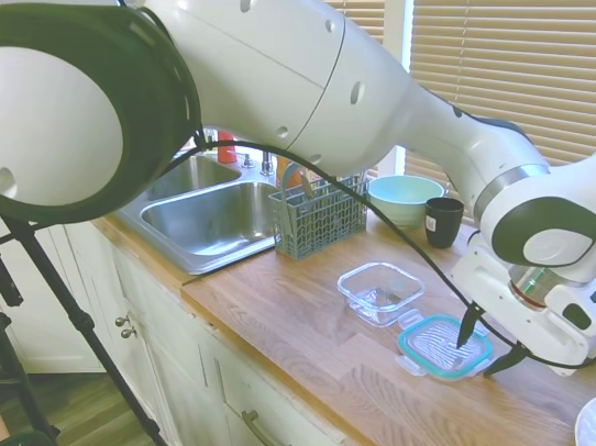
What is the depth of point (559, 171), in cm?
40.2
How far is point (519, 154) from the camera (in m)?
0.424
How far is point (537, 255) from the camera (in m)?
0.407
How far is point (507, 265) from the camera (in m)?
0.536
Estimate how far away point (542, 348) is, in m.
0.529
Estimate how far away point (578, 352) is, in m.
0.491
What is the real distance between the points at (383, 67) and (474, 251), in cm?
33.6
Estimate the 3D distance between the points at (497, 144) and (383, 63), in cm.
20.7
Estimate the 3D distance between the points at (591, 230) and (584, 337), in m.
0.149
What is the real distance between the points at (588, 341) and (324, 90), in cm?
40.3
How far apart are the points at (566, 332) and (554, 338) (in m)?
0.017
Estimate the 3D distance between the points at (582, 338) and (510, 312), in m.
0.090
